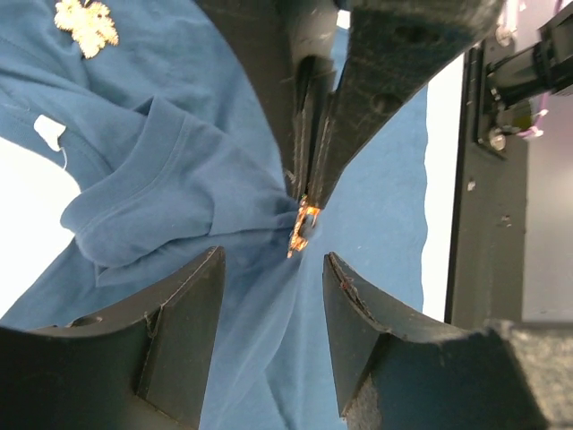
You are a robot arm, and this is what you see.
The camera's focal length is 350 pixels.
Operator: Does the direction the gripper faces take it within 2 inches of the garment @ (167, 142)? Write 1 for yes and 0 for no.
Robot: 0
Operator: I need the distance between the fingertips and the brooch @ (90, 24). Roughly is fine. Answer in a sentence.
Robot: The brooch @ (90, 24) lies roughly 9 inches from the fingertips.
Operator: I want to know how far the garment @ (167, 142) is from the camera. Roughly is fine. Answer in a sentence.
Robot: From the viewpoint of this photo, the garment @ (167, 142) is 9 inches away.
